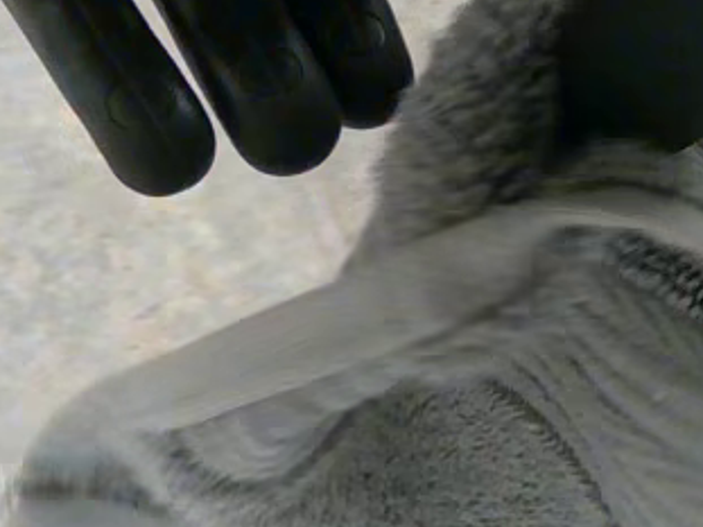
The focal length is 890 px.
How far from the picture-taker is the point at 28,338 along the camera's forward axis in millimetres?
675

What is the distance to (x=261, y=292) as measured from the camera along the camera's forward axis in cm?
72.8

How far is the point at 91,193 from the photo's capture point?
0.667 m

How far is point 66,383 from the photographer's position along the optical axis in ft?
2.271

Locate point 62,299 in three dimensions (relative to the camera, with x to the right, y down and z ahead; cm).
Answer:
(-21.5, 2.6, 67.6)

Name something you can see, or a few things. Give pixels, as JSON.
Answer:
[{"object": "grey towel", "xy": [679, 381]}]

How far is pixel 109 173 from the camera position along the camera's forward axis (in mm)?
667

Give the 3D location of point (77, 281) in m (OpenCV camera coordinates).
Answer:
(-0.204, 0.012, 0.677)

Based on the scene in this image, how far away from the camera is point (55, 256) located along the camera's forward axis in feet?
2.192

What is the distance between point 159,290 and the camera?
69.9 centimetres

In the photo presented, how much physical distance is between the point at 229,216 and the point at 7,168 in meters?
0.166

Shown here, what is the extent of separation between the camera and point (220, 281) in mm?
714
